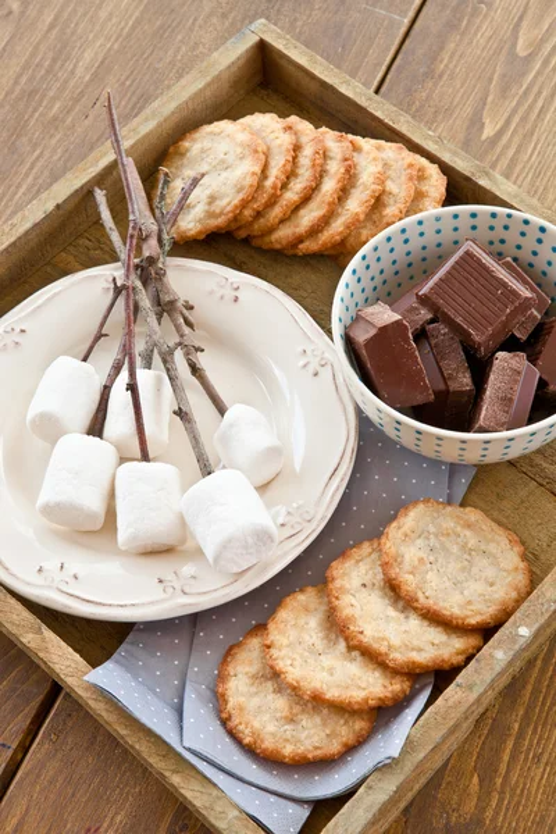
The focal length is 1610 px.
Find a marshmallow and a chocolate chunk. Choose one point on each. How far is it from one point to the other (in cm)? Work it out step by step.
Marshmallow: at (230, 521), depth: about 62.8 cm
Chocolate chunk: at (477, 298), depth: about 64.9 cm
Gap in the image plane: about 13.3 cm
Depth gap = 64.9 - 62.8 = 2.1 cm
Straight-line distance = sqrt(gap in the image plane^2 + depth gap^2) = sqrt(13.3^2 + 2.1^2) = 13.5 cm
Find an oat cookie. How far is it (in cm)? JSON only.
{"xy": [281, 710], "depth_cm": 62.6}
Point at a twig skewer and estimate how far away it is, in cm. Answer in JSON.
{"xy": [129, 277], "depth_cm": 66.8}
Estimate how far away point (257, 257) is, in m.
0.731
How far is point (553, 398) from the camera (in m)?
0.653
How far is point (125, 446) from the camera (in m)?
0.669
